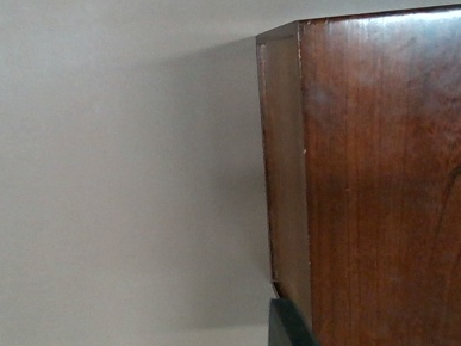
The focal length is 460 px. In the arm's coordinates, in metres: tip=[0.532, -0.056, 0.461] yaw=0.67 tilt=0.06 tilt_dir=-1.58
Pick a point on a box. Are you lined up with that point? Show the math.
Box: at (407, 185)
Where the gripper would land: (168, 147)
Offset right in the image: about 0.220 m
Offset up in the image: about -0.009 m
Image right, in the arm's axes = (cos(yaw), sin(yaw)) = (cos(0.67), sin(0.67)) = (0.784, 0.621)
Image up, in the arm's axes = (-sin(yaw), cos(yaw)) = (-0.621, 0.784)
Move = offset right * image right + offset up * image up = 0.220 * (0.784, 0.621) + (-0.009) * (-0.621, 0.784) = (0.178, 0.130) m
New position = tip + move = (0.532, -0.056) + (0.178, 0.130) = (0.710, 0.074) m
Distance to move = sqrt(0.178^2 + 0.130^2) = 0.220 m
Lined up (within 0.02 m)? 0.220 >= 0.02, so no
